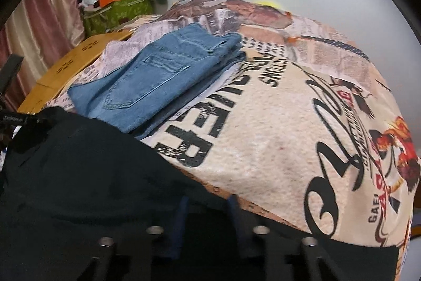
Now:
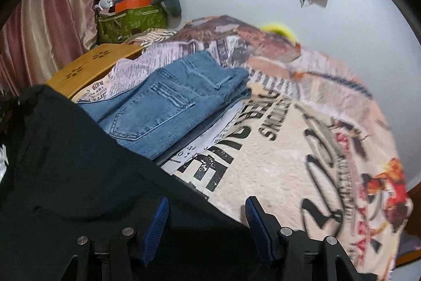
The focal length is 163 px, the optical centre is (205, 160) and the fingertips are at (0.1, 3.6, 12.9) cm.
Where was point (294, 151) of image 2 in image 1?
[300, 95]
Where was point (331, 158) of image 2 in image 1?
[338, 106]
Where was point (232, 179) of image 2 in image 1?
[237, 122]
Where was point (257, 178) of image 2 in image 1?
[264, 120]
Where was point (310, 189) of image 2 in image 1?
[323, 133]
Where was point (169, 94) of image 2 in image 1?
[163, 63]
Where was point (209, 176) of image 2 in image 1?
[211, 122]
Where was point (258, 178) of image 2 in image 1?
[266, 120]
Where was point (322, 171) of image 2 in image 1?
[332, 115]
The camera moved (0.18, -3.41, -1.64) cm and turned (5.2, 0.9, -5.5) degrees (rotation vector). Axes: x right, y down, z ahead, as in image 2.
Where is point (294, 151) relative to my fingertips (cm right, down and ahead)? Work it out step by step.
Same point in image 1: (300, 95)
Lens distortion: too large to triangulate
Depth by eye ≈ 16.1 cm
Right of the camera ≈ 9.8 cm
Down from the camera ≈ -1.0 cm
Offset = (right, down, depth) - fingertips = (9.8, -1.0, 16.1) - (0.1, 3.6, 12.9) = (9.7, -4.6, 3.2) cm
Would the fingertips close on that exact spot? no
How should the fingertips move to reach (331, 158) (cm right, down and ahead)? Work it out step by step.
Same point in image 1: (338, 106)
Lens distortion: too large to triangulate
Depth by eye ≈ 16.5 cm
Right of the camera ≈ 16.3 cm
Down from the camera ≈ -0.3 cm
Offset = (right, down, depth) - fingertips = (16.3, -0.3, 16.5) - (0.1, 3.6, 12.9) = (16.2, -3.9, 3.6) cm
Would the fingertips close on that exact spot? no
